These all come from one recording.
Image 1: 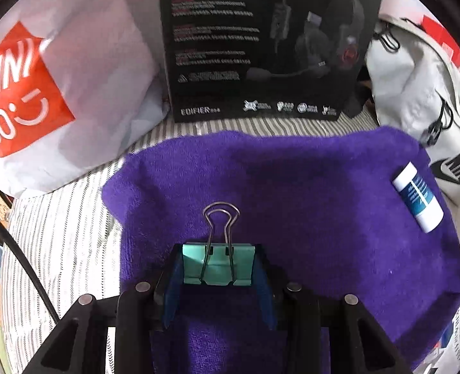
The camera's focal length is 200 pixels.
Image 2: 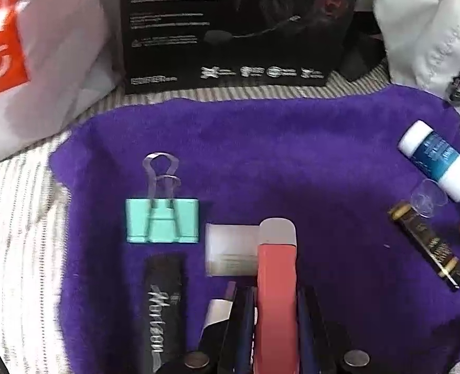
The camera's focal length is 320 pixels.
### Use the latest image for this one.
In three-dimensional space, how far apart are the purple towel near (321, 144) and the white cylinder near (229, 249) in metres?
~0.135 m

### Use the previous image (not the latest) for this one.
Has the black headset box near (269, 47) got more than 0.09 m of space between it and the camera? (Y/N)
Y

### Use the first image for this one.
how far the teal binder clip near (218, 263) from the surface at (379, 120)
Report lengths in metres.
~0.313 m

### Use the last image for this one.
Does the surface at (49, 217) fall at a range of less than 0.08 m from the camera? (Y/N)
N

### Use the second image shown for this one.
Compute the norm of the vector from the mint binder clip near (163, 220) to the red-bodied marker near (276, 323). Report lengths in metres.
~0.101 m

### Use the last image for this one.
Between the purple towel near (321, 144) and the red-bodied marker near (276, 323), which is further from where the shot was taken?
the purple towel

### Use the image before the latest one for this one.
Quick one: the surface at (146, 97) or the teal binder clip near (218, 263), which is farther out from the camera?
the surface at (146, 97)

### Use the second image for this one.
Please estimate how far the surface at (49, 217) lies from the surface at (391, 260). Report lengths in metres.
~0.241 m

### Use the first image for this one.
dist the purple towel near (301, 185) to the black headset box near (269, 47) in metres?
~0.125 m

